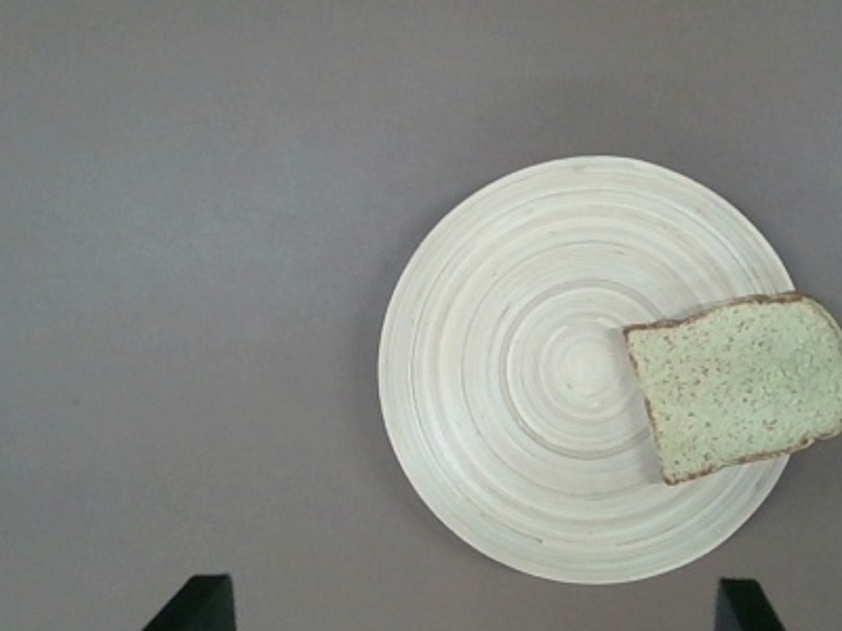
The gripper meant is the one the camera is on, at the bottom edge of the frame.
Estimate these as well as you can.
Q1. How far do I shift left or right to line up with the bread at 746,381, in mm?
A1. 160 mm to the right, roughly.

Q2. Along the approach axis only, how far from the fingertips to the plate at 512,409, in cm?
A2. Something like 43.7 cm.

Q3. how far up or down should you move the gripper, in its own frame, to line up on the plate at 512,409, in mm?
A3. The gripper should go 43 mm down.

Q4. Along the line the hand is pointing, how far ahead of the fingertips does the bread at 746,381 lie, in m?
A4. About 0.395 m along the axis.

